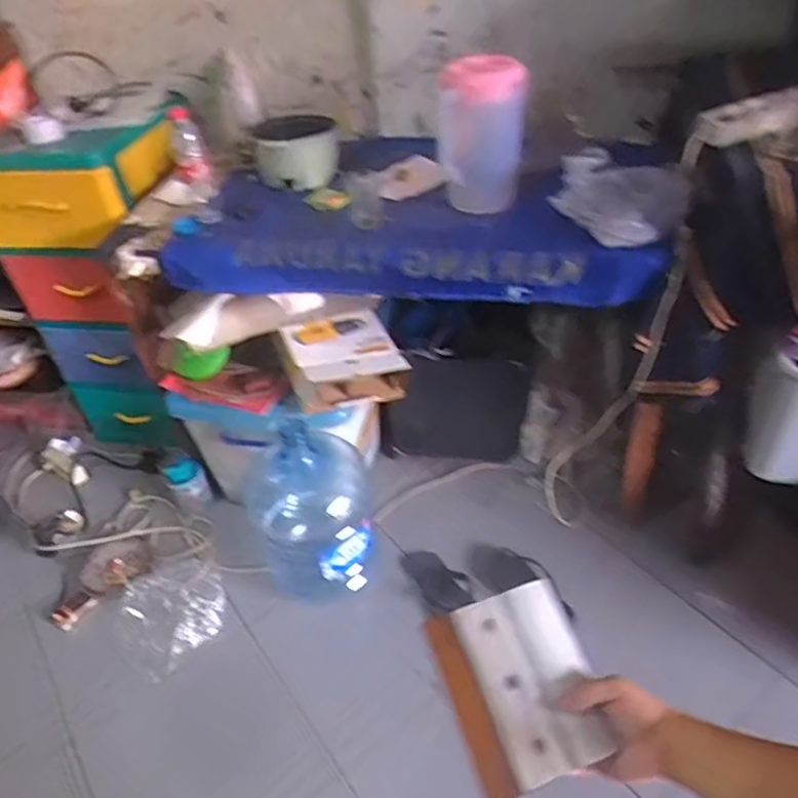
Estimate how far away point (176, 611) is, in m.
1.460
